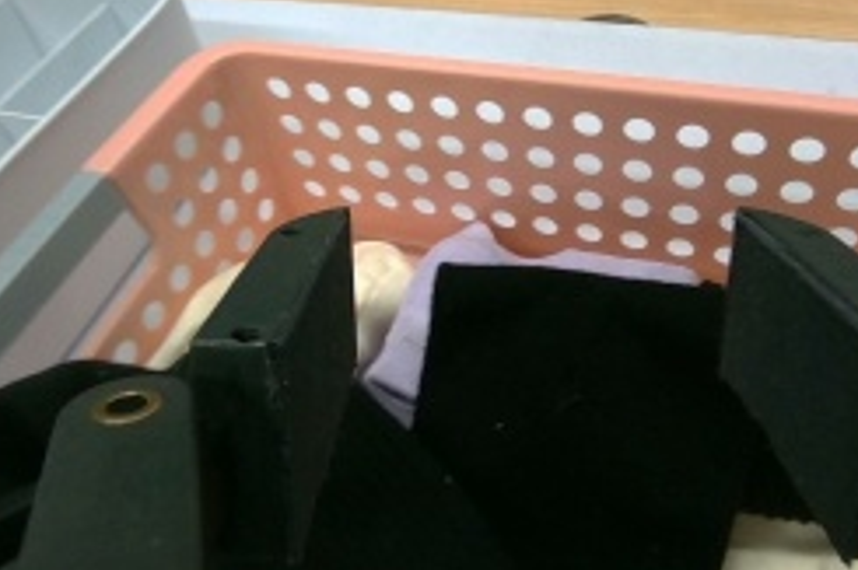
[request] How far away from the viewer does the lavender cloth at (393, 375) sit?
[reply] 20cm
